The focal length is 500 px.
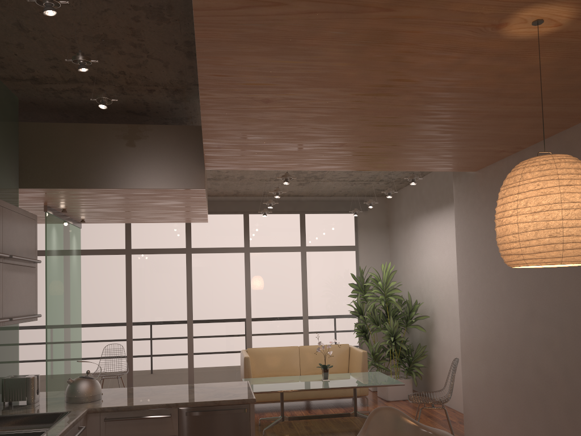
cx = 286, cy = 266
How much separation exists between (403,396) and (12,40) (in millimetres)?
6515

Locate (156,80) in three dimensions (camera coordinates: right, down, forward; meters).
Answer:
(-1.04, -1.49, 4.01)

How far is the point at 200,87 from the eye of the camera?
2.68 metres

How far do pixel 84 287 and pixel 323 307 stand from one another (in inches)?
163

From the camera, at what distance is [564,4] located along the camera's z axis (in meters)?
1.98

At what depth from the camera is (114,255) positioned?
28.2 feet

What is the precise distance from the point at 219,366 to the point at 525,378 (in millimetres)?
5630

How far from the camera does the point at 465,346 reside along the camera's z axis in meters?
5.11

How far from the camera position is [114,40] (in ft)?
11.0

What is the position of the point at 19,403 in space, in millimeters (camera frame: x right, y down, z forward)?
(-2015, 1032, 3767)

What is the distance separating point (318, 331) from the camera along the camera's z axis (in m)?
9.02

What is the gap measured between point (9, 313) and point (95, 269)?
5.69 meters

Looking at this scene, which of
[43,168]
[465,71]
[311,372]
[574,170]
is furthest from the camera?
[311,372]

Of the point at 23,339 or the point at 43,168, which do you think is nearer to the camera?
the point at 43,168

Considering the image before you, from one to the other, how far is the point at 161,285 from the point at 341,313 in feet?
10.6

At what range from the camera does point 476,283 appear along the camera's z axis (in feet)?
16.0

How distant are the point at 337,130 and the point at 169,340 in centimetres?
610

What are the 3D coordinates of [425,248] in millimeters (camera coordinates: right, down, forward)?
(2142, -273, 7720)

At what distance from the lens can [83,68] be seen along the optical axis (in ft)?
9.00

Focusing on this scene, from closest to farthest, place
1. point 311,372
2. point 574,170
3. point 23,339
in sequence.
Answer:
point 574,170 < point 311,372 < point 23,339

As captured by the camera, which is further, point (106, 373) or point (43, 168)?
point (106, 373)

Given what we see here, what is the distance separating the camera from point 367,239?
9.25 meters
